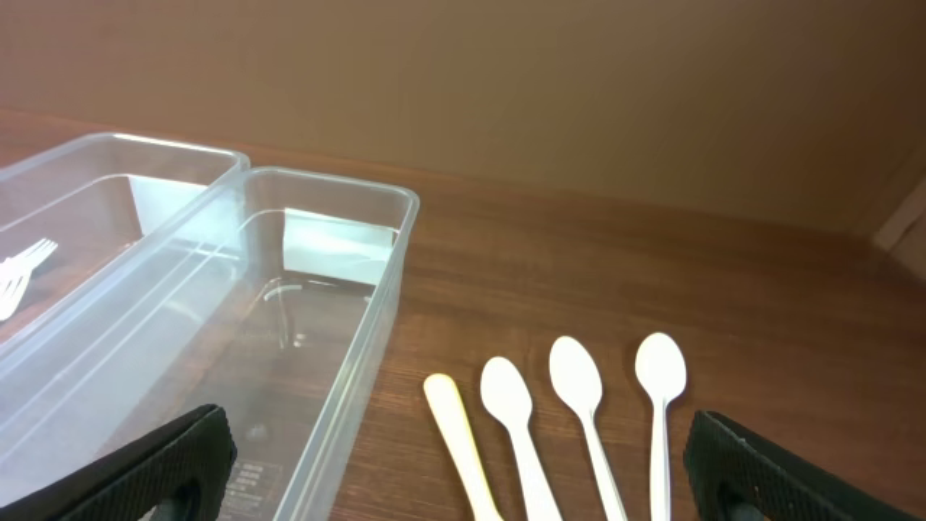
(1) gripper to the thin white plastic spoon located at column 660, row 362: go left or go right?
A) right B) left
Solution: A) right
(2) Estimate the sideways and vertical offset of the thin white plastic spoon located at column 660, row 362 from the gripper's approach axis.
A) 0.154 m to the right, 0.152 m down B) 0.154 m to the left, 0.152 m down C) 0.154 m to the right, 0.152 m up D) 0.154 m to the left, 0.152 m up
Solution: A) 0.154 m to the right, 0.152 m down
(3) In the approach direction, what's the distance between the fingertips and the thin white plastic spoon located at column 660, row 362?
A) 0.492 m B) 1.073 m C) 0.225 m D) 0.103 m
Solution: C) 0.225 m
